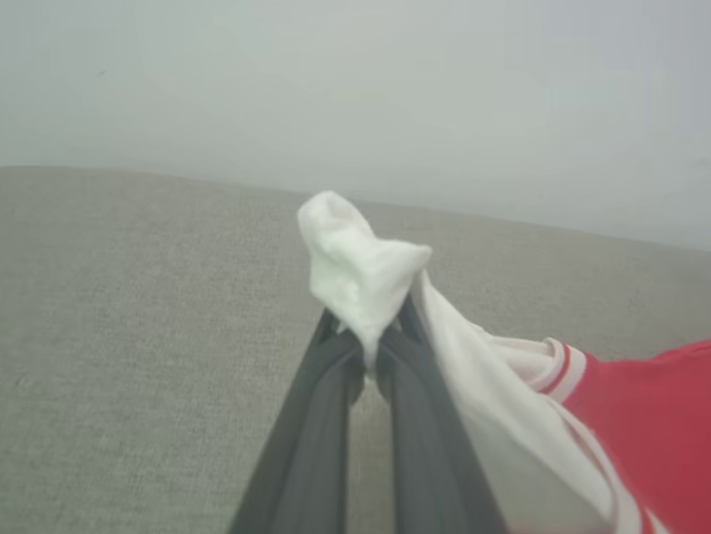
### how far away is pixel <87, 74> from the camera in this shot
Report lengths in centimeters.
50.6

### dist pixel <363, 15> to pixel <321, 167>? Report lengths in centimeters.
19.9

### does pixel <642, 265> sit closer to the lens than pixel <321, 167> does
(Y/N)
Y

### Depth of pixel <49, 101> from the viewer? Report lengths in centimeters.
52.6

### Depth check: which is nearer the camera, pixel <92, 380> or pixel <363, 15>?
pixel <92, 380>

